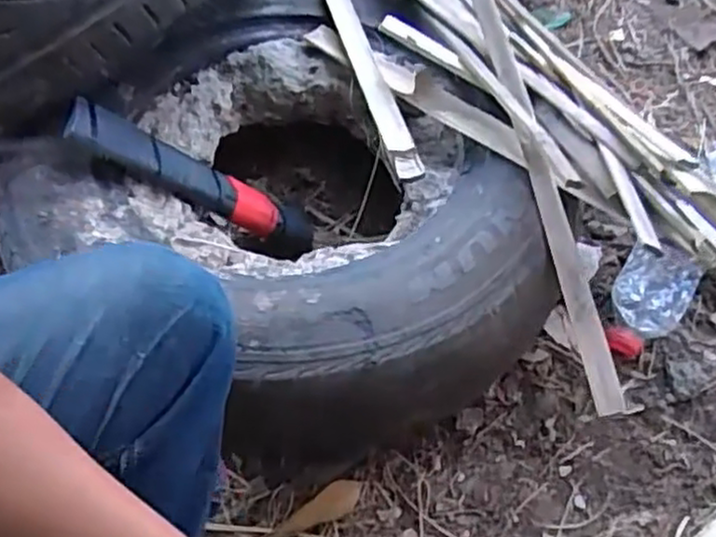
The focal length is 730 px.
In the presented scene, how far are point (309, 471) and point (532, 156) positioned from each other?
1.261 ft

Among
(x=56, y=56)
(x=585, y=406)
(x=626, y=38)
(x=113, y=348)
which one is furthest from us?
(x=626, y=38)

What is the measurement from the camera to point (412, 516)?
0.699 m

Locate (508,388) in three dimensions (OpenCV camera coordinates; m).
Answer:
(0.162, 0.129, 0.775)

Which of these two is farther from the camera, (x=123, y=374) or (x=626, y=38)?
(x=626, y=38)

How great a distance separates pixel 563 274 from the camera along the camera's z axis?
2.107ft

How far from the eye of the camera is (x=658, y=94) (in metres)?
1.094

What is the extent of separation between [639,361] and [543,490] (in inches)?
7.89

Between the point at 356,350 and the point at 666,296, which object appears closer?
the point at 356,350

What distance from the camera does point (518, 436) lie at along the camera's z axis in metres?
0.751

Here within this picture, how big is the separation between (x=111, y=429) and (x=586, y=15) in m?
1.048

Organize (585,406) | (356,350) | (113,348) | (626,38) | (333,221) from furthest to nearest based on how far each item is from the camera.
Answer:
1. (626,38)
2. (333,221)
3. (585,406)
4. (356,350)
5. (113,348)

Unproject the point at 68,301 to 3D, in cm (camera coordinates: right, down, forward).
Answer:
(-17.7, 2.0, 45.1)

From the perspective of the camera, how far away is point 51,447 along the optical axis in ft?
1.249

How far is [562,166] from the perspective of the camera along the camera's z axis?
0.634 meters

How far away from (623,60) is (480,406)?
66.5 centimetres

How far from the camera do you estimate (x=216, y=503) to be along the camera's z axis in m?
0.699

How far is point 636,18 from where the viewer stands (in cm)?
119.5

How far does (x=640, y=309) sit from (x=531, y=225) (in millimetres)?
256

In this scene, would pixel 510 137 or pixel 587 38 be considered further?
pixel 587 38

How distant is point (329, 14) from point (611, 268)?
0.451 meters

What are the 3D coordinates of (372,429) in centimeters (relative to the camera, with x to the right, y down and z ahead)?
(1.3, 14.7, 66.1)

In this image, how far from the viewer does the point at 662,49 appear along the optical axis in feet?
3.816
